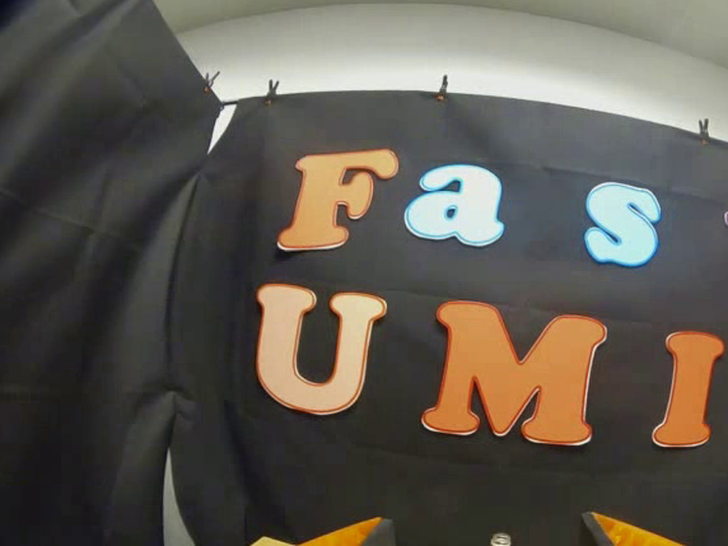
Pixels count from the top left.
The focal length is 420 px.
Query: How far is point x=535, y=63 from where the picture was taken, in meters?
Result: roughly 1.315 meters
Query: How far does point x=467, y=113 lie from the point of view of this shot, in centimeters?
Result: roughly 103.3 centimeters
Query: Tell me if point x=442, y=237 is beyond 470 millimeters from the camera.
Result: yes
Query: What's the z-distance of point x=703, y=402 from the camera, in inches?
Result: roughly 23.9 inches
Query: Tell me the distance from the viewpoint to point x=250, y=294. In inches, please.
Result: roughly 41.5 inches
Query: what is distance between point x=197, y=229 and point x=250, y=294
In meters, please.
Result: roughly 0.296 meters
